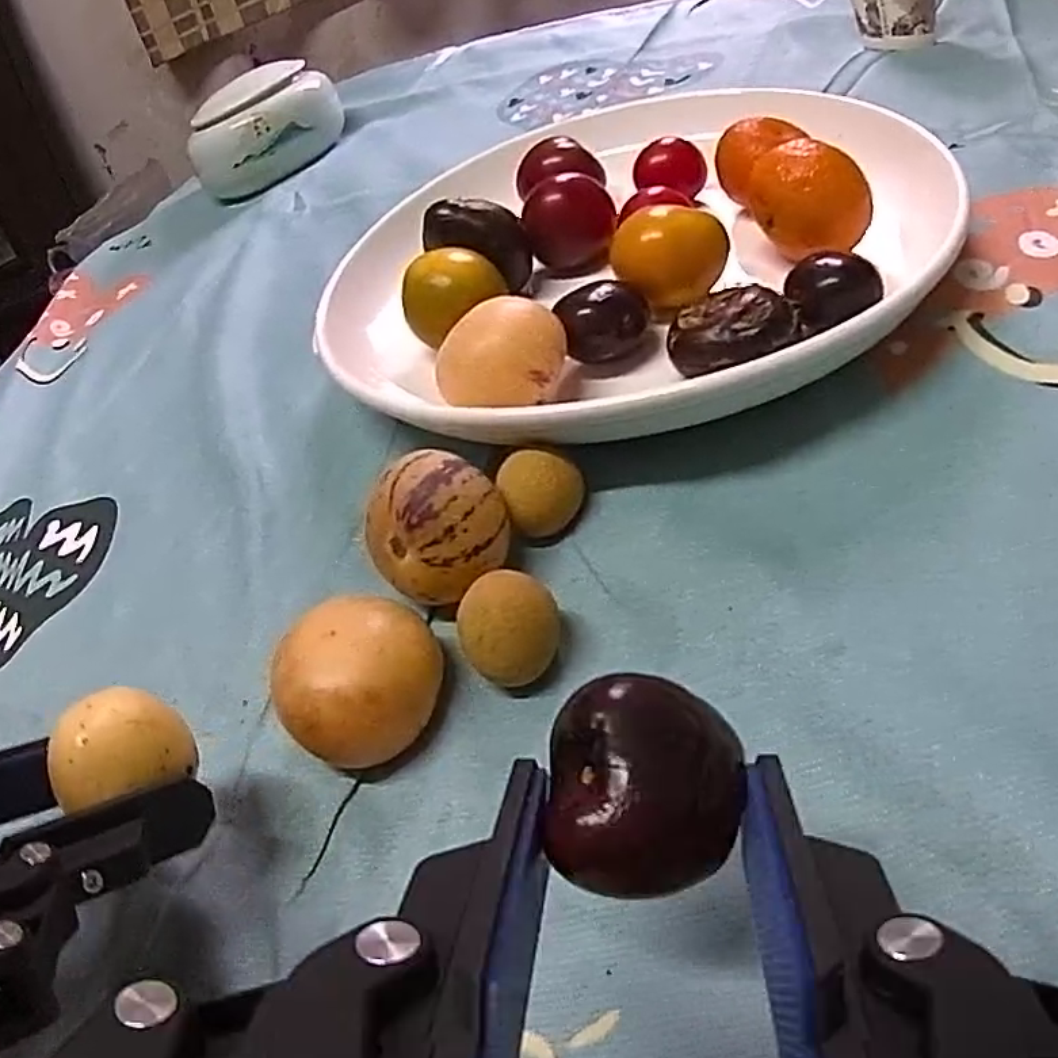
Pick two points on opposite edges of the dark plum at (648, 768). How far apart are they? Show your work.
True span ≈ 3.4 cm
Endpoints: (636, 900), (658, 676)
Apparent span = √((658 - 636)² + (900 - 676)²) = 225 px
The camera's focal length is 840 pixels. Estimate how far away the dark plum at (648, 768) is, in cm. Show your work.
Depth = focal length × true span / apparent span = 840 × 3.4 / 225 = 12.7 cm
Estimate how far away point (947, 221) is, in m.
0.253
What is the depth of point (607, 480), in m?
0.249
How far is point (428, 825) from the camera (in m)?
0.187
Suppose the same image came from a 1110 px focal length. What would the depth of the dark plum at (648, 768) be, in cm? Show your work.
Depth = focal length × true span / apparent span = 1110 × 3.4 / 225 = 16.8 cm
